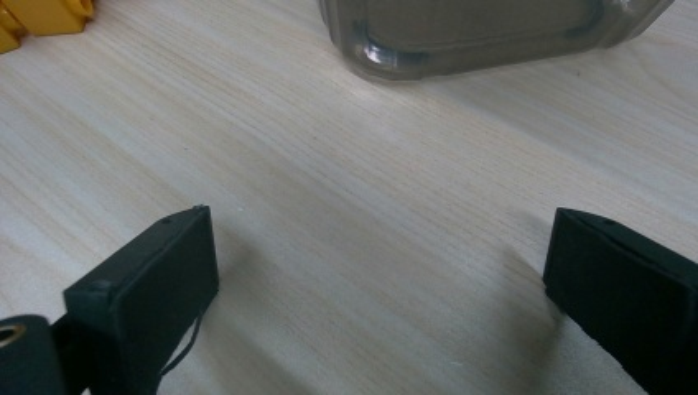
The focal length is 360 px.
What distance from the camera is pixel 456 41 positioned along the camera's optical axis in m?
0.141

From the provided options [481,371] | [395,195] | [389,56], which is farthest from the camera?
[389,56]

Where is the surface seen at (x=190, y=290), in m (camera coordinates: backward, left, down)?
(-0.071, 0.031, 0.019)

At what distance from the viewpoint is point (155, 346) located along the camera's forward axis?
0.060 m

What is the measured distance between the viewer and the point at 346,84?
0.132 metres

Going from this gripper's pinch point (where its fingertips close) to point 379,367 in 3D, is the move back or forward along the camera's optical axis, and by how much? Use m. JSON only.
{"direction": "back", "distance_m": 0.024}

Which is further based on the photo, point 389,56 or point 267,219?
point 389,56

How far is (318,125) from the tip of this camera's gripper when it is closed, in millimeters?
38

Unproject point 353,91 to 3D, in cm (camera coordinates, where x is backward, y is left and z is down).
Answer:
(-13.0, -0.2, -3.8)

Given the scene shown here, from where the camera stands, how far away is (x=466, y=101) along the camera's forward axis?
0.128 metres

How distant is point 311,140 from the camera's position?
0.394 ft

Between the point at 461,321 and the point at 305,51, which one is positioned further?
the point at 305,51

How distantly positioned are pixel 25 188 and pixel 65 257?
0.030 meters

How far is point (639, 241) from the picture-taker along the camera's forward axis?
0.068 meters

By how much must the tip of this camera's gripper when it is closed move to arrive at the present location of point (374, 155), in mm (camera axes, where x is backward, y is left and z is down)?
(-5, 0, -20)

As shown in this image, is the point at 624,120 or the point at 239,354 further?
the point at 624,120

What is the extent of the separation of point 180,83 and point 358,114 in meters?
0.068

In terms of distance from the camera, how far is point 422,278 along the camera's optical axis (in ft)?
0.324

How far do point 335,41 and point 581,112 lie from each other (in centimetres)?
9.2

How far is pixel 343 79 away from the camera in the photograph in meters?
0.133

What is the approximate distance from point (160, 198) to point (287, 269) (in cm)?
4.7

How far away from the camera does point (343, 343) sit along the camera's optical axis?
0.091 metres

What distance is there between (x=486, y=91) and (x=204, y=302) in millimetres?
115

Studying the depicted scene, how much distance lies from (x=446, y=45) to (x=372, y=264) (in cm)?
9.3

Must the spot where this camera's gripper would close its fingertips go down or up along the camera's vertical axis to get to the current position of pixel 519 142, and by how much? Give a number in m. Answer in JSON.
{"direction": "up", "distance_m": 0.025}

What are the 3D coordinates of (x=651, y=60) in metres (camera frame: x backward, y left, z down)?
(-0.138, -0.117, -0.053)

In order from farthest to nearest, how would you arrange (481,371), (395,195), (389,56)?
(389,56) > (395,195) > (481,371)
